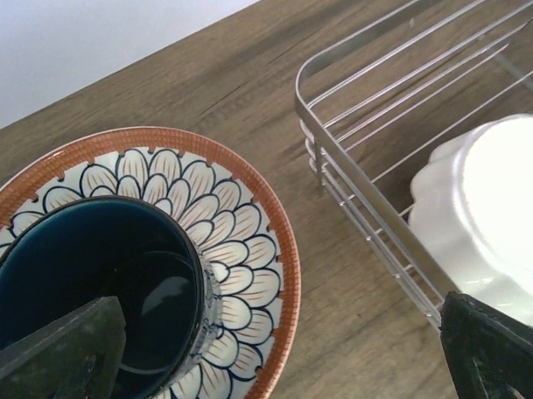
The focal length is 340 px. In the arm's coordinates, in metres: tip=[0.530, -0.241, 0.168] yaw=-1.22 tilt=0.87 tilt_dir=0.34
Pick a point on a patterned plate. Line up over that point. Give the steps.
Patterned plate: at (178, 171)
Spot straight below the gripper: (279, 334)
Offset right in the image ≈ -0.071 m
Offset up in the image ≈ 0.107 m
Image right, in the arm's axes = (cos(yaw), sin(yaw)) = (cos(-1.22), sin(-1.22)) = (0.344, -0.939)
Image up, in the arm's axes = (-sin(yaw), cos(yaw)) = (0.939, 0.344)
Move = offset right · image right + offset up · image up = -0.071 · (0.344, -0.939) + 0.107 · (0.939, 0.344) = (0.076, 0.103) m
Target = tip + move = (0.530, -0.241) + (0.076, 0.103) = (0.606, -0.138) m
Distance to move = √(0.076² + 0.103²) = 0.128 m
Lined up already (within 0.02 m)? 0.128 ≥ 0.02, so no
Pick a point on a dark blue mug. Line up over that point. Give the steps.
Dark blue mug: at (100, 246)
Spot straight below the gripper: (279, 334)
Offset right in the image ≈ -0.096 m
Offset up in the image ≈ 0.043 m
Image right, in the arm's axes = (cos(yaw), sin(yaw)) = (cos(-1.22), sin(-1.22)) = (0.344, -0.939)
Image up, in the arm's axes = (-sin(yaw), cos(yaw)) = (0.939, 0.344)
Move = offset right · image right + offset up · image up = -0.096 · (0.344, -0.939) + 0.043 · (0.939, 0.344) = (0.007, 0.105) m
Target = tip + move = (0.530, -0.241) + (0.007, 0.105) = (0.537, -0.136) m
Distance to move = √(0.007² + 0.105²) = 0.105 m
Lined up already (within 0.02 m)? 0.105 ≥ 0.02, so no
